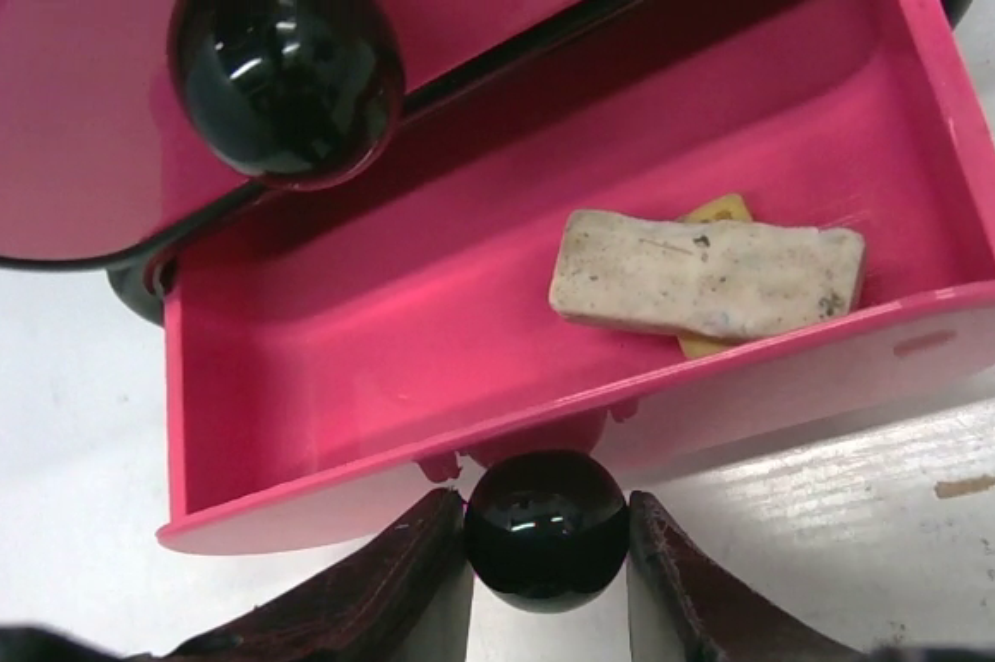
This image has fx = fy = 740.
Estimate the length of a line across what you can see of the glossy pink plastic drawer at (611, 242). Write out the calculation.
Physical size ~ 17.2 cm
Opposite edges: (170, 364), (991, 139)
Size in pixels = sqrt((991 - 170)**2 + (364 - 139)**2) = 851 px
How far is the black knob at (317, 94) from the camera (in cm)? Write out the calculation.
Physical size ~ 3.2 cm
Opposite edges: (179, 94), (402, 94)
Size in pixels = 402 - 179 = 223 px
Distance = focal length * physical size / size in pixels = 740 * 3.2 / 223 = 10.6 cm
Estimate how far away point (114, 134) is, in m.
0.124
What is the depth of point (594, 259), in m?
0.157
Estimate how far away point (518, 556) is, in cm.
12.8
